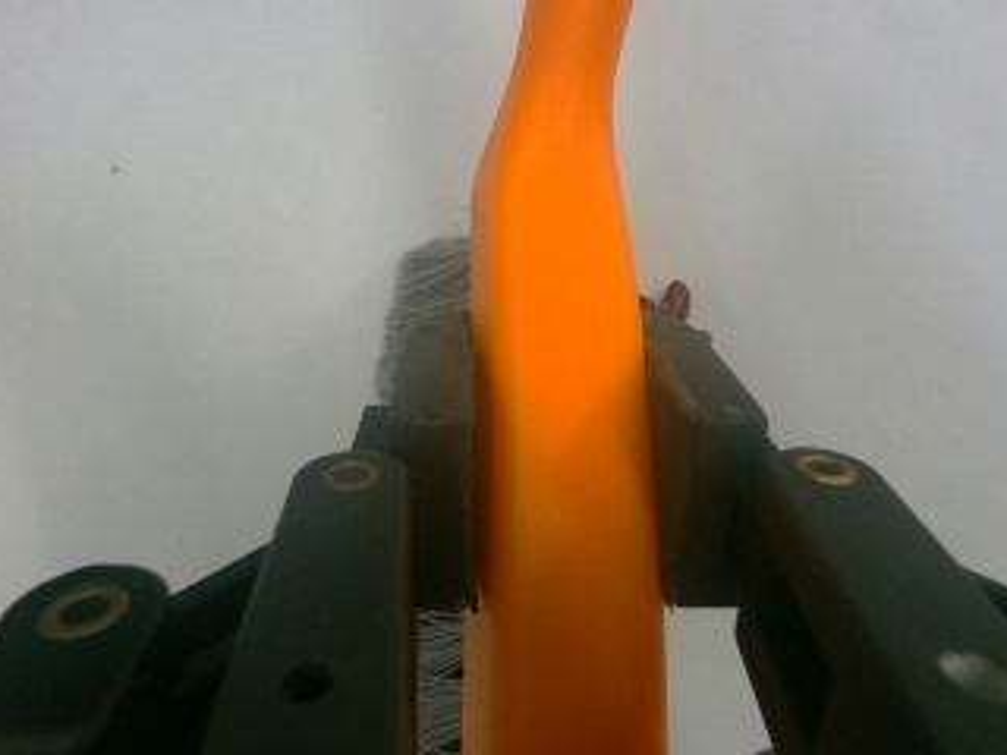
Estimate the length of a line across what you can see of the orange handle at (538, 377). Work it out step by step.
True span: about 2.1 cm
Edges: (479, 377), (643, 377)
Span in pixels = 643 - 479 = 164 px
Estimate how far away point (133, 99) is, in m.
0.176
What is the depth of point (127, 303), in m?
0.158
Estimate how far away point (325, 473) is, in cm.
7.3
